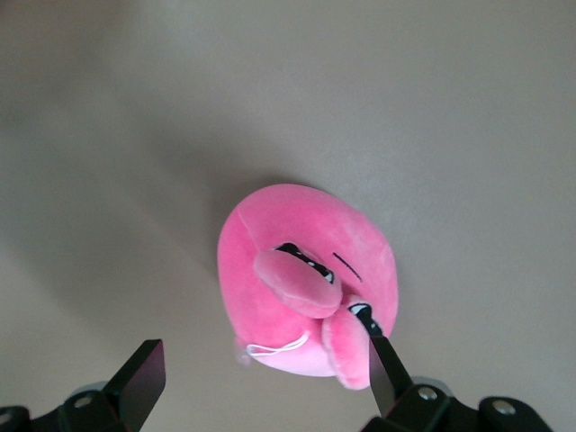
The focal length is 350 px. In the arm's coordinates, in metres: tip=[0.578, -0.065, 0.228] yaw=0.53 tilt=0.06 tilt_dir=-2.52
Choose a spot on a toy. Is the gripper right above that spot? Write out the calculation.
Toy: at (304, 261)
Going straight down, the gripper lands at: (277, 303)
Error right in the image: about 0.018 m
Error up in the image: about 0.022 m
Image right, in the arm's axes = (cos(yaw), sin(yaw)) = (cos(0.53), sin(0.53)) = (0.863, 0.506)
Image up, in the arm's axes = (-sin(yaw), cos(yaw)) = (-0.506, 0.863)
Move = error right * image right + error up * image up = 0.018 * (0.863, 0.506) + 0.022 * (-0.506, 0.863) = (0.004, 0.028) m
Goal = tip + move = (0.578, -0.065) + (0.004, 0.028) = (0.582, -0.037) m
Length of the move = sqrt(0.004^2 + 0.028^2) = 0.028 m
Lined up (within 0.02 m)? 0.028 >= 0.02, so no
